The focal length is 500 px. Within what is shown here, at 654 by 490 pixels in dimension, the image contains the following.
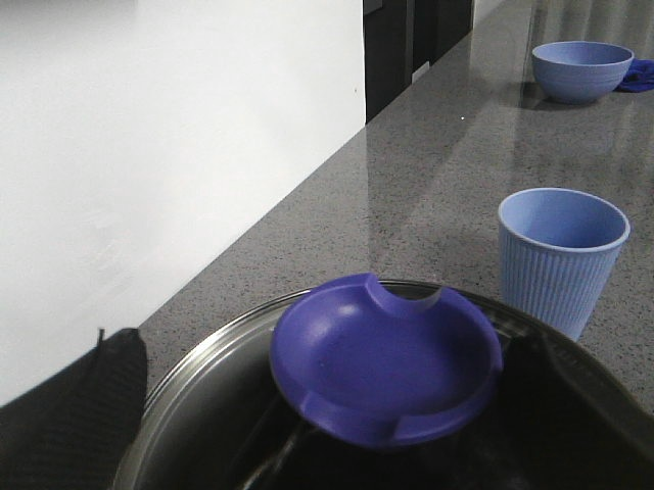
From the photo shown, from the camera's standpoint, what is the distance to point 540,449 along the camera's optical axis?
9.4 centimetres

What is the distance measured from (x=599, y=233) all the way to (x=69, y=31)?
380 mm

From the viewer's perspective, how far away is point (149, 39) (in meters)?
0.384

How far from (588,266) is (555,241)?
0.064 m

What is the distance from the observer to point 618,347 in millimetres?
383

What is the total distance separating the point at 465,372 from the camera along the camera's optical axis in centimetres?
13.5

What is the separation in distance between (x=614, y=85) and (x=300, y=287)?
1.990 ft

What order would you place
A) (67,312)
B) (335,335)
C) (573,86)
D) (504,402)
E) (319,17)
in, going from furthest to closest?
1. (573,86)
2. (319,17)
3. (67,312)
4. (335,335)
5. (504,402)

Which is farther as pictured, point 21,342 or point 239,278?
point 239,278

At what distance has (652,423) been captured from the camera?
0.074 metres

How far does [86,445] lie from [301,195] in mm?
535

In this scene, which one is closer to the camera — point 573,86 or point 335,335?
point 335,335

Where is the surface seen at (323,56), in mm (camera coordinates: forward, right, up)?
(626, -6, 208)

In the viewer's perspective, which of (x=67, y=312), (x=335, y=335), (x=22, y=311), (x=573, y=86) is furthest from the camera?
(x=573, y=86)

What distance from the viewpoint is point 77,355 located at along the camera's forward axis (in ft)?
1.269

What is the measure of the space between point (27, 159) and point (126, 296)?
0.144 m

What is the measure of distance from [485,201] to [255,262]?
269mm

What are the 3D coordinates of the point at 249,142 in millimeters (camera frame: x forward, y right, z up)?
(527, -82, 86)

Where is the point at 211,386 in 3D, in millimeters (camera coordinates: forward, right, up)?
(199, -46, -64)

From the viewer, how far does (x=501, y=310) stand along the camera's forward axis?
0.219m

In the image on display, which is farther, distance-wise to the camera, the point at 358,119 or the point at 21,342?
the point at 358,119

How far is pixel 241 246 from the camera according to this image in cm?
52.2

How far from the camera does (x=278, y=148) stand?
1.905 ft
